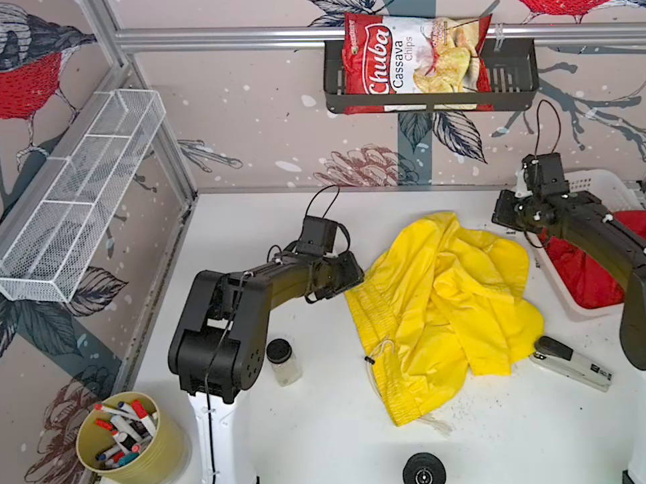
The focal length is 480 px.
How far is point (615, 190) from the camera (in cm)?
111.3
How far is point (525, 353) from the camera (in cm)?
93.1
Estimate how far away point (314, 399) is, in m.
0.89
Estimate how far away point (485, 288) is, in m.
0.97
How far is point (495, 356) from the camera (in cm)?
90.1
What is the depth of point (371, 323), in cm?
96.6
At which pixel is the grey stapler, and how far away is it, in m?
(547, 351), 0.904 m
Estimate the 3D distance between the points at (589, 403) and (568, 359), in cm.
9.2
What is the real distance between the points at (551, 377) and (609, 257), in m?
0.35
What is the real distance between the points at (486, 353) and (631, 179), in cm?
70.2
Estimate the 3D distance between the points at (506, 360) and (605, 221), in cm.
34.1
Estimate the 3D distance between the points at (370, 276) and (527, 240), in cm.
33.7
